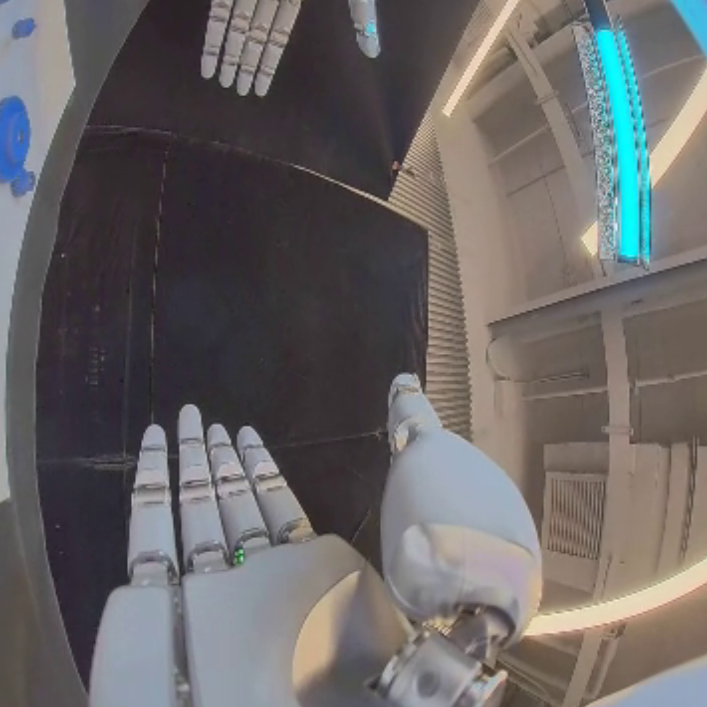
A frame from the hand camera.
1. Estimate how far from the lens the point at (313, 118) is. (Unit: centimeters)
roughly 78.6 centimeters
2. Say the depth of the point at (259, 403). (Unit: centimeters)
roughly 76.6 centimeters
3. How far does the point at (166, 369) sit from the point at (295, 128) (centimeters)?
roughly 74.2 centimeters
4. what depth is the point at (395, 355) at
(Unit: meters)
roughly 1.136 meters
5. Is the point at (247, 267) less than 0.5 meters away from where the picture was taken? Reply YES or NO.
NO
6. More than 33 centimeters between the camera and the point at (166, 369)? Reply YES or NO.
YES
